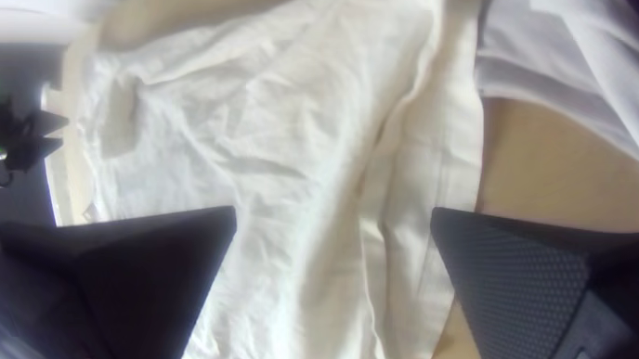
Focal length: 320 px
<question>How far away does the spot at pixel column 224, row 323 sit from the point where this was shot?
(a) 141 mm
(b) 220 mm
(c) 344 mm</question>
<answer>(c)</answer>
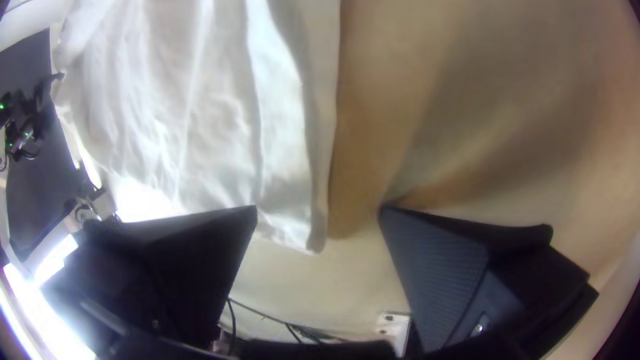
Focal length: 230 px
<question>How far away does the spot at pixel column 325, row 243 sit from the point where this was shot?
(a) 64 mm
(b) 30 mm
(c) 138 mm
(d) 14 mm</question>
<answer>(c)</answer>
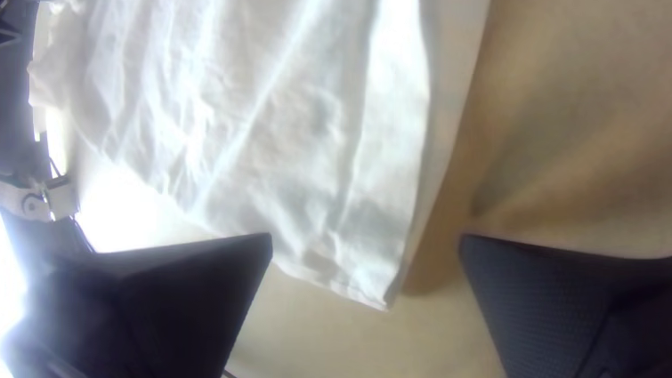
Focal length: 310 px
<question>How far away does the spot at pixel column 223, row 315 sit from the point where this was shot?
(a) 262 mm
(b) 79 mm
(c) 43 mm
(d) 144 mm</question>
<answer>(b)</answer>
